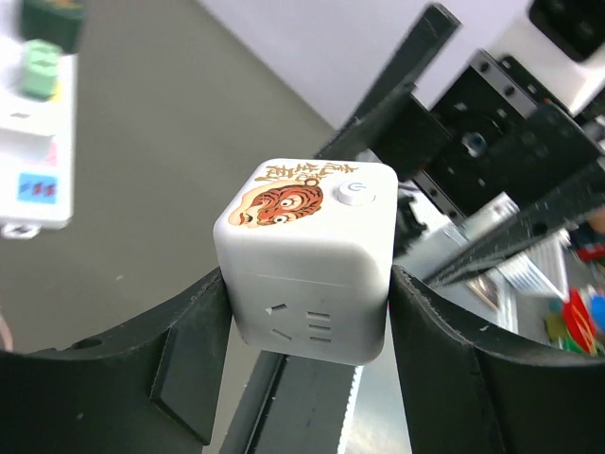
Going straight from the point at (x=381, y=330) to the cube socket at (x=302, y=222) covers 0.049 metres.
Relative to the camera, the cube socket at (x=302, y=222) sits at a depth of 0.112 metres.
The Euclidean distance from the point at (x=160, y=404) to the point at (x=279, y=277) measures 0.050 metres.
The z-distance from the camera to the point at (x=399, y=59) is 0.211 metres.
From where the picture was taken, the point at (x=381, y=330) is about 0.128 metres away.
